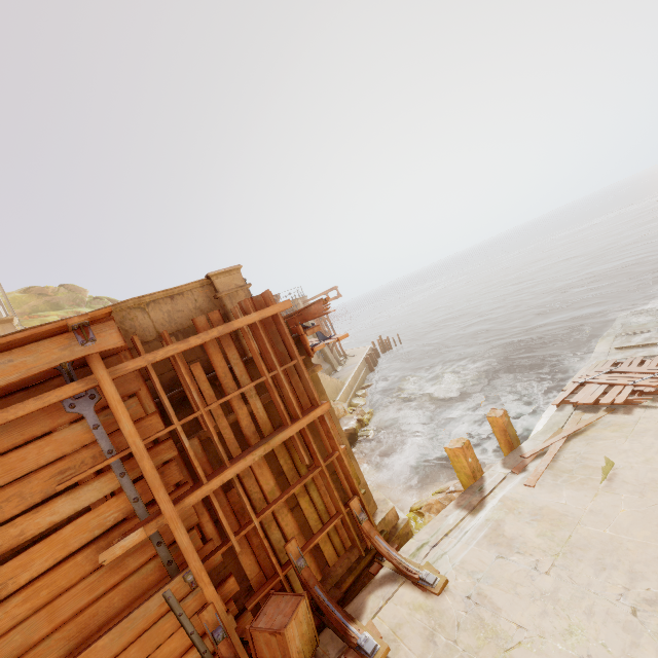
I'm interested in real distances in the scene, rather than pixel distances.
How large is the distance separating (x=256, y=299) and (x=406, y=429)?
13073mm

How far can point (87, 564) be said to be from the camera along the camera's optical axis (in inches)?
145

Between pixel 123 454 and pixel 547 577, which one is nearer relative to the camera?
pixel 123 454

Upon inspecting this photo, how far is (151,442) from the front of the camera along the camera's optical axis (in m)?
4.30

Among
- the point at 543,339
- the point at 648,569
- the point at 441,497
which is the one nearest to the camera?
the point at 648,569

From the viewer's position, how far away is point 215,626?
3.97 m

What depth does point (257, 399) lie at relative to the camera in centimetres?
523

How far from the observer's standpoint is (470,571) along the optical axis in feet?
15.8

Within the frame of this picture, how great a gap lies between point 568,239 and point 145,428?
90.5 m

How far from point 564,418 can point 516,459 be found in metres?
2.76

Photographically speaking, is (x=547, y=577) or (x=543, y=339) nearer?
(x=547, y=577)

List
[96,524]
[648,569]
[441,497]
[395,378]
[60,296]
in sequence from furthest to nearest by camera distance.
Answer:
[60,296] > [395,378] > [441,497] > [648,569] > [96,524]

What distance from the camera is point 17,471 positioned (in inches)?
138

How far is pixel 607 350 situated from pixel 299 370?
50.3 feet

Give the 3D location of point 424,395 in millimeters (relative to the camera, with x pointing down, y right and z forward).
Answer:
(3937, 5646, 19531)

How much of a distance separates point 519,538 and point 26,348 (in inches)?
280

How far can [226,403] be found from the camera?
506 cm

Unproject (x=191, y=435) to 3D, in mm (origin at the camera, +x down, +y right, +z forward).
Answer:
(1516, -1956, 4688)

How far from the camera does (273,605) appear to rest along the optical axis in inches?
168

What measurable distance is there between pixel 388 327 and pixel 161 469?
56.8 m

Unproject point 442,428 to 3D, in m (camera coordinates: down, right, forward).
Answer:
(4.62, 5.29, 15.32)

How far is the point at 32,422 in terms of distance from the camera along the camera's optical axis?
3.66m

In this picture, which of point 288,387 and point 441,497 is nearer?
point 288,387
